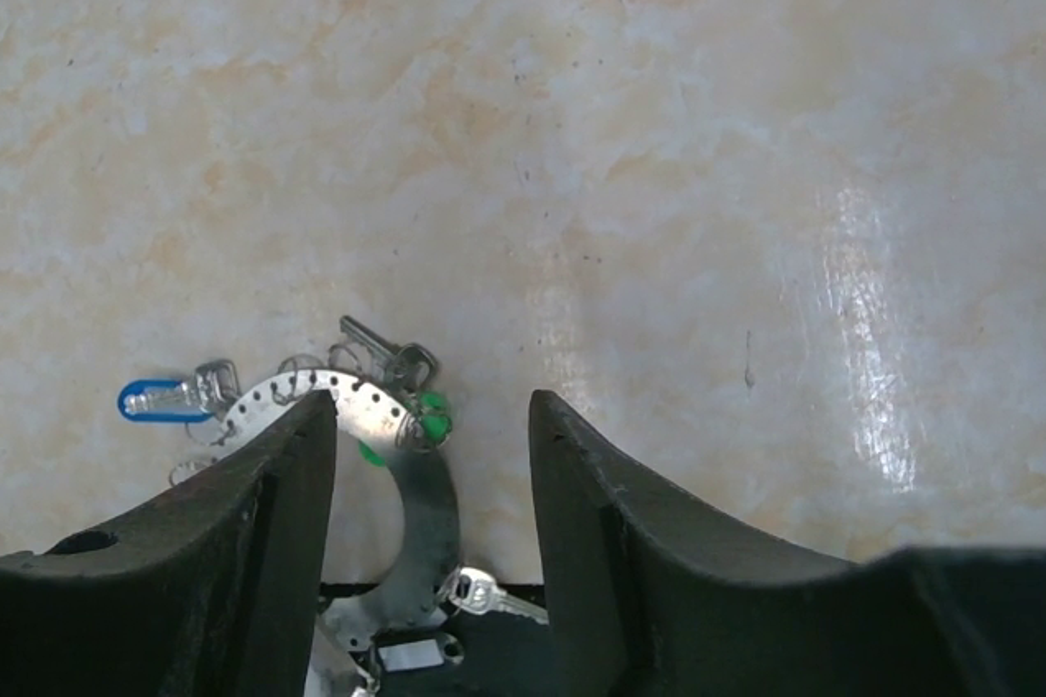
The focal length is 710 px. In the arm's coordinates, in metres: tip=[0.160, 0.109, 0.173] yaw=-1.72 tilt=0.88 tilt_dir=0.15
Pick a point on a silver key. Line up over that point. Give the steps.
Silver key: at (477, 594)
Going straight down, the gripper lands at: (567, 342)
Error right in the picture ≈ -0.039 m
Error up in the picture ≈ -0.115 m
Picture right, in the arm's axes = (cos(yaw), sin(yaw)) = (cos(-1.72), sin(-1.72)) = (-0.149, -0.989)
Picture up, in the arm's axes = (-sin(yaw), cos(yaw)) = (0.989, -0.149)
Move = error right · picture right + error up · picture up = -0.039 · (-0.149, -0.989) + (-0.115) · (0.989, -0.149) = (-0.108, 0.056) m
New position = tip + move = (0.160, 0.109) + (-0.108, 0.056) = (0.052, 0.165) m
Length of the move = √((-0.108)² + 0.056²) = 0.122 m
Lined up already (within 0.02 m)? 0.122 ≥ 0.02, so no
